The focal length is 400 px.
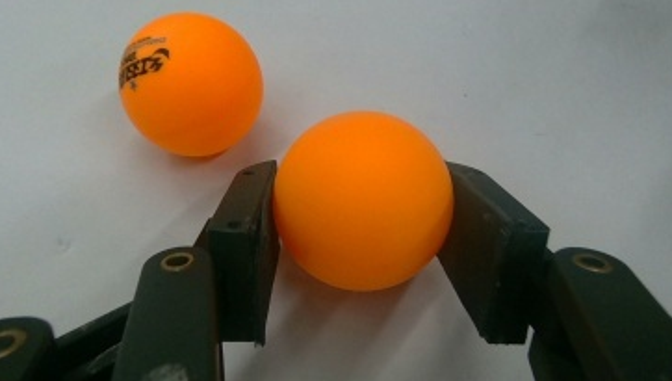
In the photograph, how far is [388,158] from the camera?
7.3 centimetres

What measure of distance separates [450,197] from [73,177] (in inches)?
4.35

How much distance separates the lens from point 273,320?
10.5 cm

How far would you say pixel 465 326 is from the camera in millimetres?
109

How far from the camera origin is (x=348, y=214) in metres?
0.070

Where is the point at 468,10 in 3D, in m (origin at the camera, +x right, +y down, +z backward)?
(0.057, -0.078, -0.176)

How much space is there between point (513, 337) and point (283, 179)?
0.172ft

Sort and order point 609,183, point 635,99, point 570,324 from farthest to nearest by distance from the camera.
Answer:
point 635,99, point 609,183, point 570,324

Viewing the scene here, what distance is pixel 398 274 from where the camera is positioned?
77 millimetres

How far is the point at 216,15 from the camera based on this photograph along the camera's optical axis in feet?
0.530

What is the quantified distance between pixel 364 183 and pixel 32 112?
0.126m

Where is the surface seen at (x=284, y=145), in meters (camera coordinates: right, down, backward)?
(-0.017, -0.015, -0.132)

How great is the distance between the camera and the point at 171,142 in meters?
0.108

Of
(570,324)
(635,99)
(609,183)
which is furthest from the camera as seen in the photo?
(635,99)

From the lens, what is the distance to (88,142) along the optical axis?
0.414ft

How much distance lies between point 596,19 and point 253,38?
147mm

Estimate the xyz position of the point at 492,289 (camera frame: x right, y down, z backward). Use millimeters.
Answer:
(28, 17, -73)

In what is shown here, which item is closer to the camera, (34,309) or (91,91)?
(34,309)

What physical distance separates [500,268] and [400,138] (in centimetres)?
2.9

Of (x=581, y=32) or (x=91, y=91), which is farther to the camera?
(x=581, y=32)

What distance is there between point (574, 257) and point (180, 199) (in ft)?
0.329

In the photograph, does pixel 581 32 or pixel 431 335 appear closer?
pixel 431 335

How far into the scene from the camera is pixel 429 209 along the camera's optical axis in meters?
0.074
